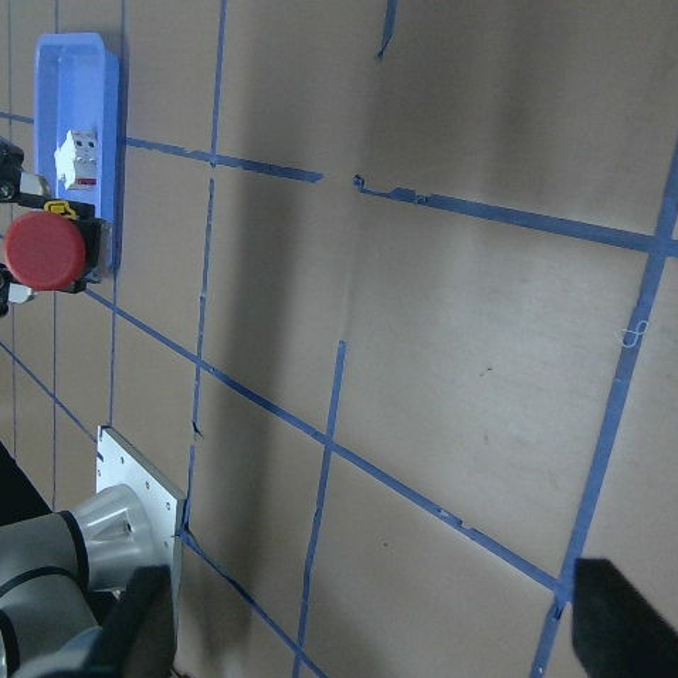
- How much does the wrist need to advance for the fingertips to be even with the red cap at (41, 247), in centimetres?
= 21.1
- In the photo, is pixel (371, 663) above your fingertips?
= no
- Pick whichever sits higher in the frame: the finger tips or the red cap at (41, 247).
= the red cap at (41, 247)
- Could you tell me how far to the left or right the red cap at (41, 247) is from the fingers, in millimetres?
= 166 to the left
